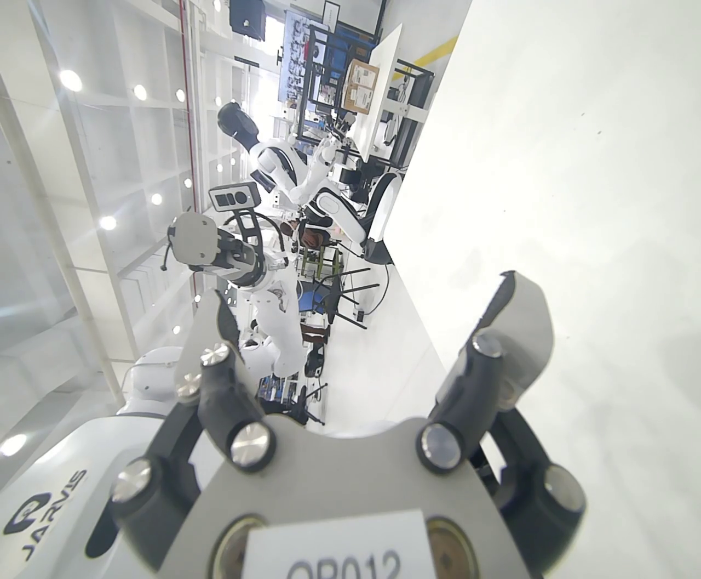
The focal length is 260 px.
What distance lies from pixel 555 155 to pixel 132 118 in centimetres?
578.3

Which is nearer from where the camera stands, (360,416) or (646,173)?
(646,173)

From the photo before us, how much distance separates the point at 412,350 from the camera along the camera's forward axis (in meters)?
1.832

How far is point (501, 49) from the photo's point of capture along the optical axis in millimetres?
315

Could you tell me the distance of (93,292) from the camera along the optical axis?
3957 mm

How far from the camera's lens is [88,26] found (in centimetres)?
309.2

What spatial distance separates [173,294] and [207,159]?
9.811 feet

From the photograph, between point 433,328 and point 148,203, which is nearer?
point 433,328

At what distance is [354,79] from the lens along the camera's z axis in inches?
54.71

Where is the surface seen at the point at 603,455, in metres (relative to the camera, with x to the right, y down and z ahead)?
(0.158, 0.113, 0.156)

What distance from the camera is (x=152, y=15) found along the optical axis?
3.774 m

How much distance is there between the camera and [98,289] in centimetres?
394.7

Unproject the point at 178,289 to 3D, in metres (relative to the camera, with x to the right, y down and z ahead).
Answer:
(-3.807, 0.277, 5.306)

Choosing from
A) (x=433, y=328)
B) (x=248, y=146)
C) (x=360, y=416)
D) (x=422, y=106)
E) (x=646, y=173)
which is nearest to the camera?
(x=646, y=173)

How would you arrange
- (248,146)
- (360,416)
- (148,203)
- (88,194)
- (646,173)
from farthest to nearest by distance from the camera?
(148,203) > (88,194) > (360,416) > (248,146) > (646,173)

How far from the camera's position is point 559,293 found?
0.655 feet

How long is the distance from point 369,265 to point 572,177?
2904 millimetres

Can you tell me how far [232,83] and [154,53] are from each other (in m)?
1.332

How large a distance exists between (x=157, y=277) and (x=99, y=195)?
5.434 ft

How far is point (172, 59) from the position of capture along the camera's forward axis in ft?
14.126

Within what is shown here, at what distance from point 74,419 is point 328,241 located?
5143 mm

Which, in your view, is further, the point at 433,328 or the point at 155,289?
the point at 155,289

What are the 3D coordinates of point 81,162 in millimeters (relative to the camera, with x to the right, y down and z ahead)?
(-3671, -1533, 3255)
